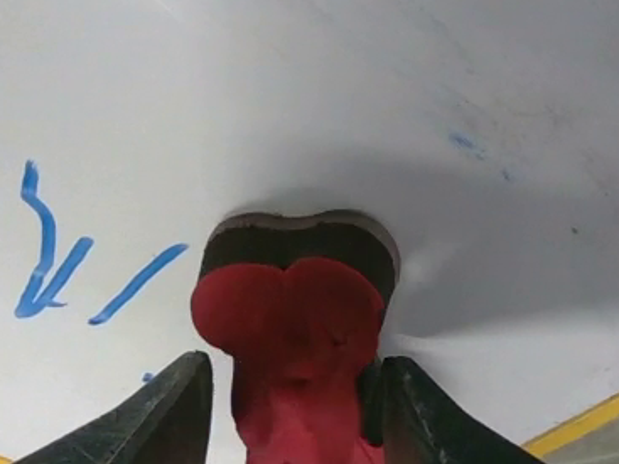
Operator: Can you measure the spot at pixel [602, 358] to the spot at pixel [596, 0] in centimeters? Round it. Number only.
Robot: 8
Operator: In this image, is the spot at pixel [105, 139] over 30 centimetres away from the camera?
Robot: no
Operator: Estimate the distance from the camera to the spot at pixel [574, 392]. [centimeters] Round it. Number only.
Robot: 17
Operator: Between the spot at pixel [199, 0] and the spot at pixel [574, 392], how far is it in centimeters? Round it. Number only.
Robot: 12
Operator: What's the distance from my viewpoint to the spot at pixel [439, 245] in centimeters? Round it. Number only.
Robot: 14
